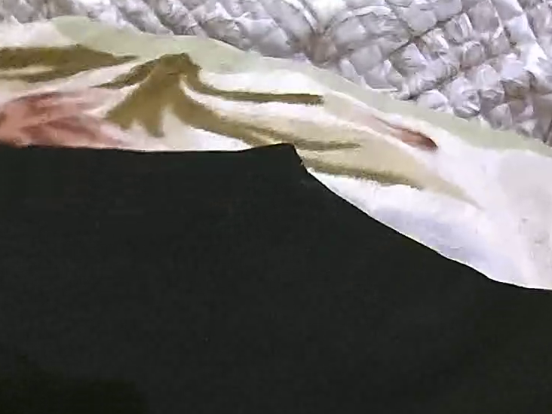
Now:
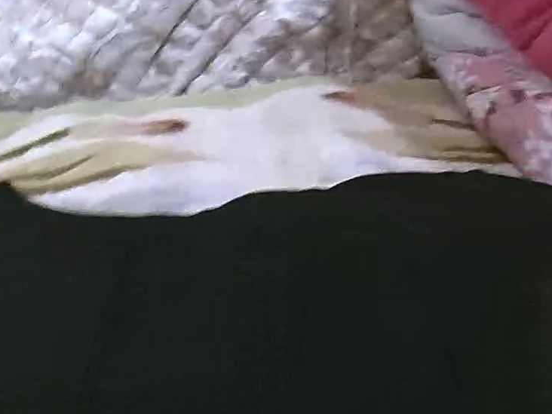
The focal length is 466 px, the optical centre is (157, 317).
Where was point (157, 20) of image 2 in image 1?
[416, 16]
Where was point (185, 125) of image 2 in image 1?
[436, 146]
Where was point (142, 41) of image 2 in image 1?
[393, 30]
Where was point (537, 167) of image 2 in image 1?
out of view
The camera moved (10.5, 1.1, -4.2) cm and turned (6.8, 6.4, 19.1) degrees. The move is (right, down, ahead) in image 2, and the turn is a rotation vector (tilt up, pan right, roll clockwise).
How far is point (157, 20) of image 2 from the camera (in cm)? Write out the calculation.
In image 1: (416, 16)
Lens distortion: too large to triangulate
Estimated depth ≈ 41.8 cm
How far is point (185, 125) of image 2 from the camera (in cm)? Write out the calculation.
In image 1: (436, 146)
Lens distortion: too large to triangulate
Estimated depth ≈ 36.9 cm
